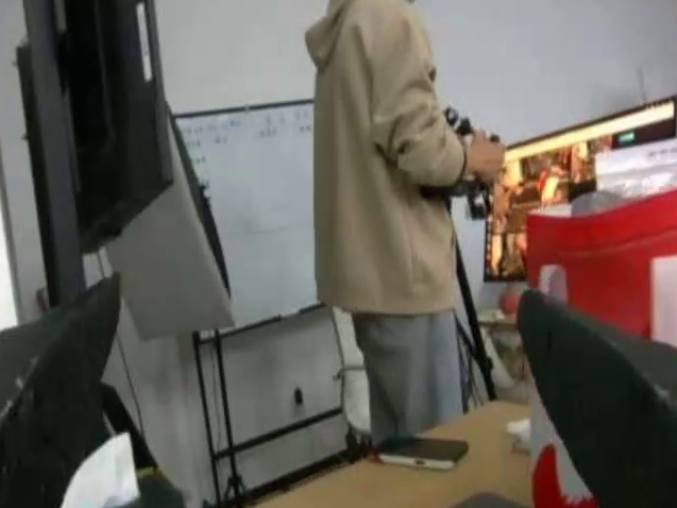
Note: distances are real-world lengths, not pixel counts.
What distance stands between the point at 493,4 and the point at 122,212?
155.86 inches

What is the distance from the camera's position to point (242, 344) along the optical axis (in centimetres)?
323.9

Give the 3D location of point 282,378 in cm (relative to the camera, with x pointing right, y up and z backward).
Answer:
(-37.4, -61.8, -337.4)

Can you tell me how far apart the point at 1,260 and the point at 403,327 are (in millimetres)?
1051

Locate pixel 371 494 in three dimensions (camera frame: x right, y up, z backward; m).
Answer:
(0.049, -0.272, -0.774)

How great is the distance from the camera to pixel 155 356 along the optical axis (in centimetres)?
291.2

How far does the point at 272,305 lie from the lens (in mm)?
3076

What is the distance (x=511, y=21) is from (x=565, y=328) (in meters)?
4.596

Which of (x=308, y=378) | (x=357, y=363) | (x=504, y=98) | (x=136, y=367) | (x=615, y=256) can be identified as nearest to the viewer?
(x=615, y=256)

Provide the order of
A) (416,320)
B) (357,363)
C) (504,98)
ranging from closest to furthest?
(416,320), (357,363), (504,98)

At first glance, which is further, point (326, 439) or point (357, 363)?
point (326, 439)

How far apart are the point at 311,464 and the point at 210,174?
1.519 meters

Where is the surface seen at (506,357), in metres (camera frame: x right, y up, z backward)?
(0.631, -0.298, -2.032)

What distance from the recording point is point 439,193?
4.759 feet

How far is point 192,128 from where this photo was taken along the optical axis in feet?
9.183

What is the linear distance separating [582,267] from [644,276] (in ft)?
0.176

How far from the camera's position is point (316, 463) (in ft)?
10.812

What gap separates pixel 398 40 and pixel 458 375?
720 mm

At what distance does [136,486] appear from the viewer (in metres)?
0.619

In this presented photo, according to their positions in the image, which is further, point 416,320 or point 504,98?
point 504,98

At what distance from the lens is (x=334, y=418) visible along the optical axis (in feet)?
11.166

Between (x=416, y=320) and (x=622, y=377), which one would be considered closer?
(x=622, y=377)

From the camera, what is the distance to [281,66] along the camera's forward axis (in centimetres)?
329.3
